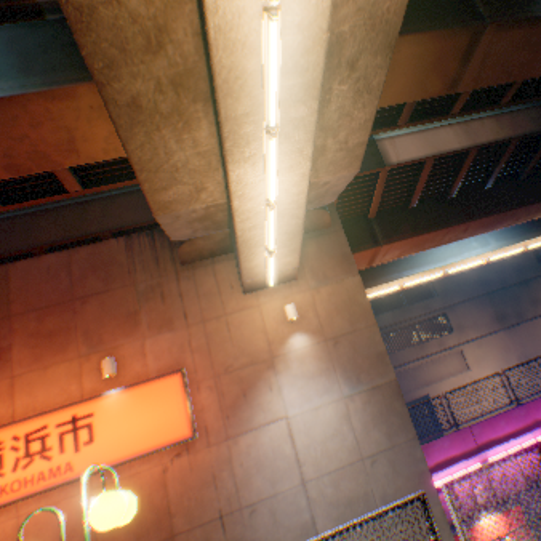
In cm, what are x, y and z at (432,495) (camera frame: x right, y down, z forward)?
(408, 540, 1320)

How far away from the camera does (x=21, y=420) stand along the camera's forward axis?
45.6 ft

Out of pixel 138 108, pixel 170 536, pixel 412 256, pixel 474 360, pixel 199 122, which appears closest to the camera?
pixel 138 108

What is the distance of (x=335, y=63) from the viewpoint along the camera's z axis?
24.9ft

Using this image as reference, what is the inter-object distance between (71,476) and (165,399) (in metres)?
2.37

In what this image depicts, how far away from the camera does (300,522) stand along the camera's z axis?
13148mm

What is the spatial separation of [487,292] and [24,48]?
3940cm

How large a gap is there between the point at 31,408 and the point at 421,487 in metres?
9.55

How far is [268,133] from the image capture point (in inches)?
307

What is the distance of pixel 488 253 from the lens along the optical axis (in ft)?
82.6

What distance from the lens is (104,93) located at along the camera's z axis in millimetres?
7204

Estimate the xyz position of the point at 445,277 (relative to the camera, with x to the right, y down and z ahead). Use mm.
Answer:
(14554, 582, 41247)

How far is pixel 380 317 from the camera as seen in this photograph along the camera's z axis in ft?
132

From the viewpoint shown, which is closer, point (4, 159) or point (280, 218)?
point (4, 159)

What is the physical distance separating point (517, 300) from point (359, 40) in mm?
38853

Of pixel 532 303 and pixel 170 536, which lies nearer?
pixel 170 536

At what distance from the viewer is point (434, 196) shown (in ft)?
65.3

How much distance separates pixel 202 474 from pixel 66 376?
13.5 ft

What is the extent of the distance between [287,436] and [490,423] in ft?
27.0

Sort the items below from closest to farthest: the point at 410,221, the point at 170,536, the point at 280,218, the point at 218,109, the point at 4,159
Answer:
the point at 218,109
the point at 4,159
the point at 280,218
the point at 170,536
the point at 410,221

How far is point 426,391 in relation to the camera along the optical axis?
38396mm

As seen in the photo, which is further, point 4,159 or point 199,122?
point 4,159

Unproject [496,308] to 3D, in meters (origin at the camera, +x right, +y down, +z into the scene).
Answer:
(18.48, 3.08, 40.30)
